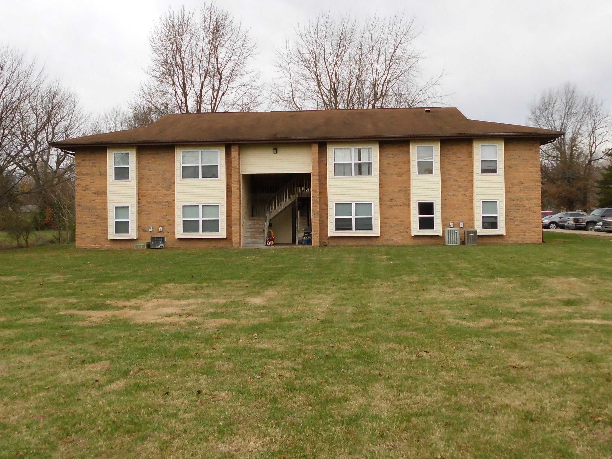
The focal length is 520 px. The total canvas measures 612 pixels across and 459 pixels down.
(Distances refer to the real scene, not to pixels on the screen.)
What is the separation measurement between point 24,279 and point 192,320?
7615 mm

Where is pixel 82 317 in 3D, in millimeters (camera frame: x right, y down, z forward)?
(-3839, 1504, 9000)

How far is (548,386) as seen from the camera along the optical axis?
17.8ft

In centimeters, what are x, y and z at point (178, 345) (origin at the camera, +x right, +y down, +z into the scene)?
(-175, 158, 718)

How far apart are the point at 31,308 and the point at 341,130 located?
18.1m

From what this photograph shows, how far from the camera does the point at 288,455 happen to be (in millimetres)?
4077

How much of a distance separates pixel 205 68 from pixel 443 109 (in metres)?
18.8

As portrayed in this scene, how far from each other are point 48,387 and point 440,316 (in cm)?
594

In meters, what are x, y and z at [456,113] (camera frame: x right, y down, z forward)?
(8.06, -6.23, 27.44)

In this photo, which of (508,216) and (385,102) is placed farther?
(385,102)

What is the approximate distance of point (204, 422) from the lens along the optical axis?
468 centimetres

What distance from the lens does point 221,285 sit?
41.7ft

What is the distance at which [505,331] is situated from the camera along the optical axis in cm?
774

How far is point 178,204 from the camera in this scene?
83.1 feet

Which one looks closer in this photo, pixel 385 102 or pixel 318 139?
pixel 318 139

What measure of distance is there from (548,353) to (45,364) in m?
6.21

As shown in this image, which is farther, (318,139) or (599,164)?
(599,164)

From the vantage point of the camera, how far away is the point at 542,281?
12.3m

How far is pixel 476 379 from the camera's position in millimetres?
5672

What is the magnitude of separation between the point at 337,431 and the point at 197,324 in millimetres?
4551

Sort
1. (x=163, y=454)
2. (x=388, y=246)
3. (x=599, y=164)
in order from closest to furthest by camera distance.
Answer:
(x=163, y=454), (x=388, y=246), (x=599, y=164)

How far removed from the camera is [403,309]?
9.40 meters

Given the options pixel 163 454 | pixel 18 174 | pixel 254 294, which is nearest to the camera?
pixel 163 454
